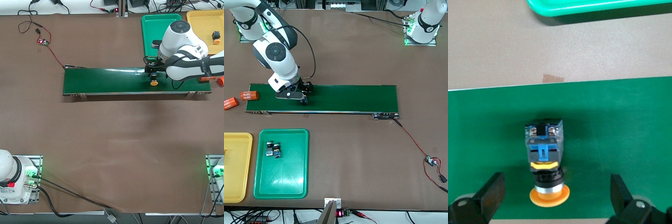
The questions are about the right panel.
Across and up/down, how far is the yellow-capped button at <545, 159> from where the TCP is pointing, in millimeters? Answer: left 11; up 21
